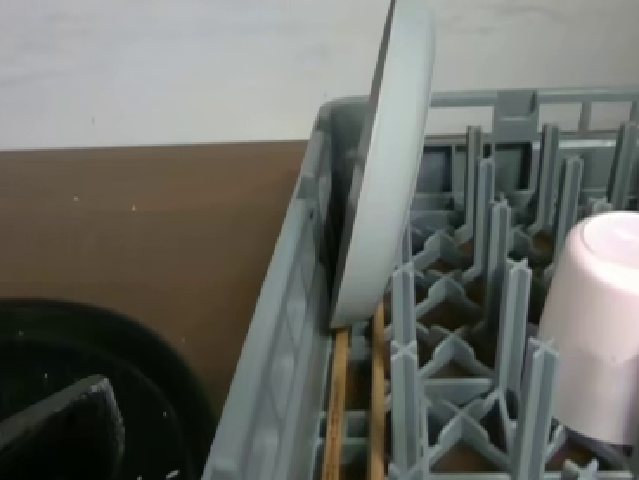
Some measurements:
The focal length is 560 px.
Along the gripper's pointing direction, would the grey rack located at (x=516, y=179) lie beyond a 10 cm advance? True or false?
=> True.
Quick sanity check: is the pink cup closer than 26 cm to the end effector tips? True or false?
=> True.
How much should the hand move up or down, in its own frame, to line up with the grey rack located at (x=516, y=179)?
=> Down: 10.4 cm.
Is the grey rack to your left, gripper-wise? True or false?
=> False.
